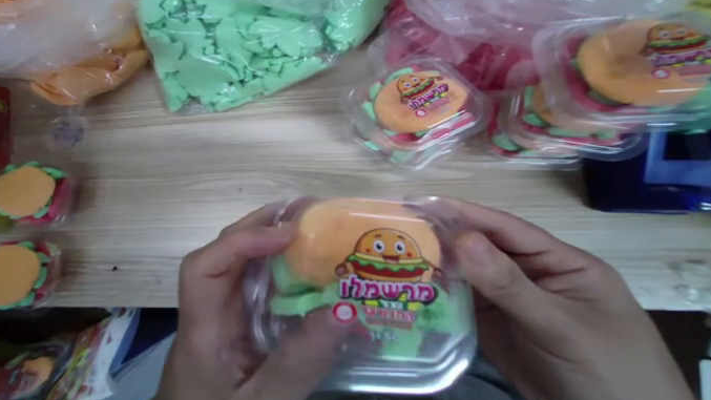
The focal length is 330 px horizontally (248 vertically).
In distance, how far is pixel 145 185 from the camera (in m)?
0.30

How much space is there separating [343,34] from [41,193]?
1.078 feet

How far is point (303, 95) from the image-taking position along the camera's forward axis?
11.82 inches

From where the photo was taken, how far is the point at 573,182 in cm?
32.1

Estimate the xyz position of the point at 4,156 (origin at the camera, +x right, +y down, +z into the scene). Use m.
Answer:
(-0.363, -0.050, 0.280)

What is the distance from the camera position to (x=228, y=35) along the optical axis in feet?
0.79

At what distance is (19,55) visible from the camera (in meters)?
0.18

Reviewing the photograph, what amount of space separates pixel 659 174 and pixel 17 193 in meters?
0.51

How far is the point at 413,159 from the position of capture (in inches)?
11.44

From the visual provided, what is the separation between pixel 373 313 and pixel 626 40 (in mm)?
206

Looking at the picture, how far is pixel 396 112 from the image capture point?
0.22 meters

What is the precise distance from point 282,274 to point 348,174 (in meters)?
0.18

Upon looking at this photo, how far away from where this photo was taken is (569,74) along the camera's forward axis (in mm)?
190

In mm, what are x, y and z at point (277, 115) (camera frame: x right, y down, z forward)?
(-75, -107, 302)

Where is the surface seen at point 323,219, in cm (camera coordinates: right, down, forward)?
(-1.2, 0.9, 13.3)

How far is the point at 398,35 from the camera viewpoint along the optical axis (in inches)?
10.62
